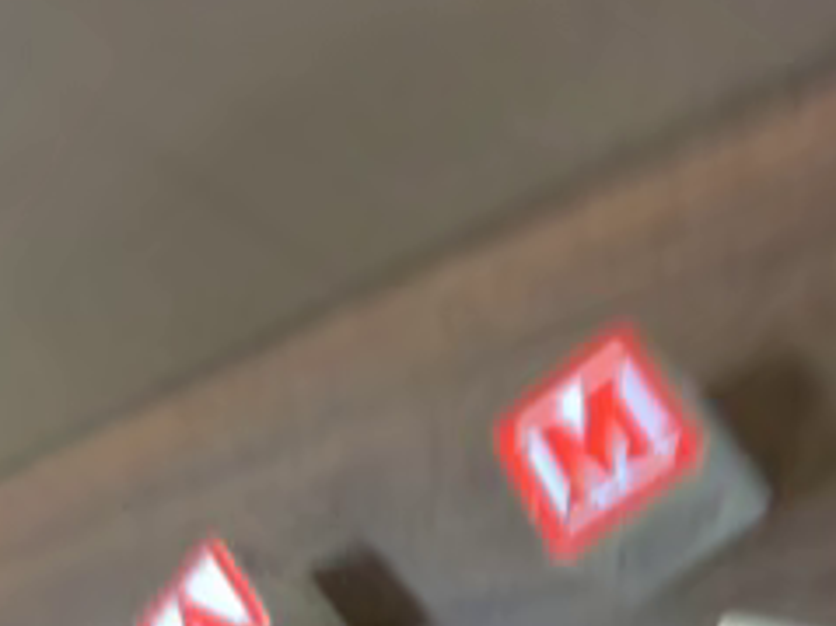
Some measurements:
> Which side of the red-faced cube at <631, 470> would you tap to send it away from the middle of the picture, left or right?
left
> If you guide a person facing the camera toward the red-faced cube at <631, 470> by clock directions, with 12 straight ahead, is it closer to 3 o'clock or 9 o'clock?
9 o'clock
